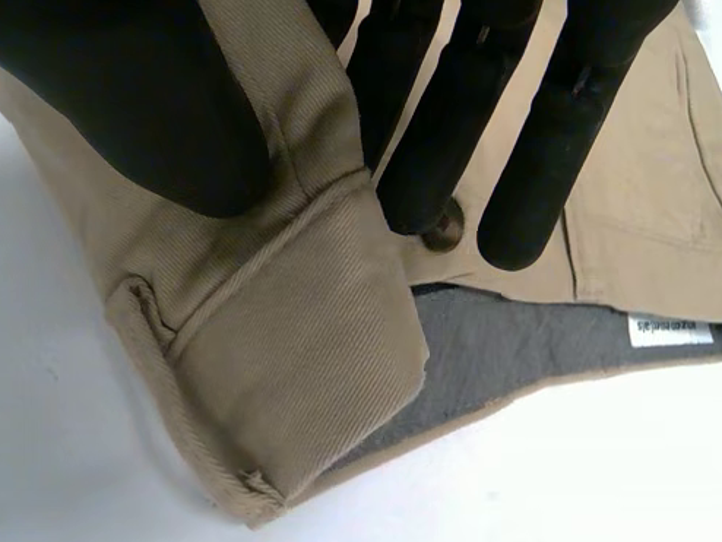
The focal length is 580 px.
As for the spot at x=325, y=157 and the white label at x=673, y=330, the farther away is the white label at x=673, y=330.
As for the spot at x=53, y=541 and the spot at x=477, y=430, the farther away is the spot at x=477, y=430.
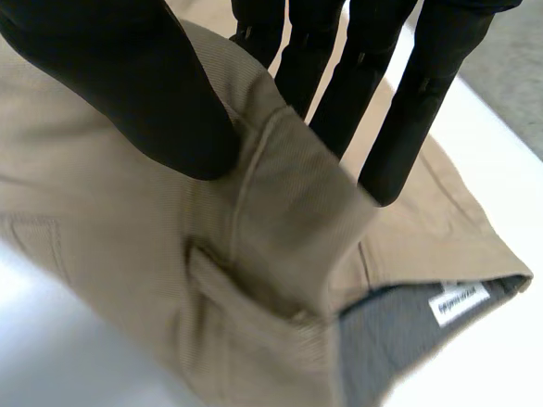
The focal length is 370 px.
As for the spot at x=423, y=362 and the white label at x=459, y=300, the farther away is the white label at x=459, y=300.
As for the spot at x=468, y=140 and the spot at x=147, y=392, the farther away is the spot at x=468, y=140.
